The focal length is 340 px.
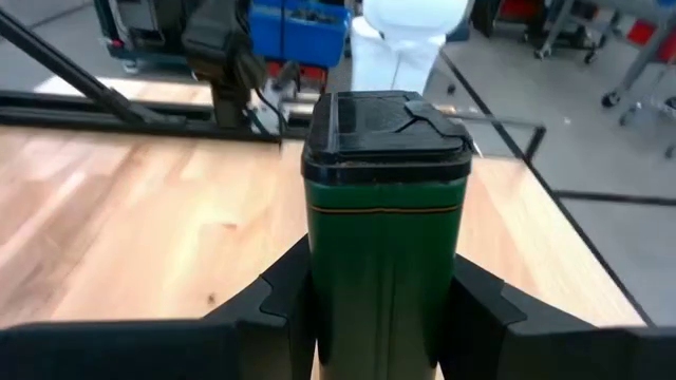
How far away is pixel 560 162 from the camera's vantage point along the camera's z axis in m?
2.022

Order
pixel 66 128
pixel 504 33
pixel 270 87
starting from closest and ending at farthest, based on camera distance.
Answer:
pixel 66 128 < pixel 270 87 < pixel 504 33

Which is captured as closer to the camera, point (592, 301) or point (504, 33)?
point (592, 301)

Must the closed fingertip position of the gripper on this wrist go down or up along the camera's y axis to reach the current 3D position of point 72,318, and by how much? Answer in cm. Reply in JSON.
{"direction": "down", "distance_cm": 9.0}

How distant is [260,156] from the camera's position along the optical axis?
0.498m

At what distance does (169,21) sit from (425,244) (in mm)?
2751

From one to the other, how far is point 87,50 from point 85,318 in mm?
2977

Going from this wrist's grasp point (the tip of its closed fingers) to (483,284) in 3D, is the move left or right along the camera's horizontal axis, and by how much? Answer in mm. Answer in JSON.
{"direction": "right", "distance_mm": 20}

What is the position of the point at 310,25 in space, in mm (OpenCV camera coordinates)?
(-160, -886, 1817)

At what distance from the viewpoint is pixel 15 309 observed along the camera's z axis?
0.292 m

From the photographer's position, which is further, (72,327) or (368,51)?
(368,51)

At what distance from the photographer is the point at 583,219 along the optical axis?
5.376 feet

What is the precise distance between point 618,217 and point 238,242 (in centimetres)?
197.7

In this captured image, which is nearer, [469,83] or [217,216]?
[217,216]

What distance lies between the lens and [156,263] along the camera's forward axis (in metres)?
0.343

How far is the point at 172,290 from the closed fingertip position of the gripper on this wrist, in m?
0.281

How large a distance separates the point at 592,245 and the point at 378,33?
1.359 m

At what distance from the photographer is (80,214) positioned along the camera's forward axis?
38.2 cm

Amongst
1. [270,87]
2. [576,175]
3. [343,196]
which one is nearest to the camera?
[343,196]

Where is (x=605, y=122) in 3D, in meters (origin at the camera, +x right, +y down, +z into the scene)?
(1.968, -0.512, 2.509)

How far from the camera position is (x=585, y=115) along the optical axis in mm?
2574

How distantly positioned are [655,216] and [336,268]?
7.522 ft

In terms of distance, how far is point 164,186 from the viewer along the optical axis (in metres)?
0.431

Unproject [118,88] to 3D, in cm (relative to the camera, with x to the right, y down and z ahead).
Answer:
(-40.5, -19.0, 62.1)

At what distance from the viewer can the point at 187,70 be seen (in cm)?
239.0

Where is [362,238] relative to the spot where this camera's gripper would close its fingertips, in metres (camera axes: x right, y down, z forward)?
(-0.006, -0.010, -0.045)

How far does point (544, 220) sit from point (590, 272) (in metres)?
0.043
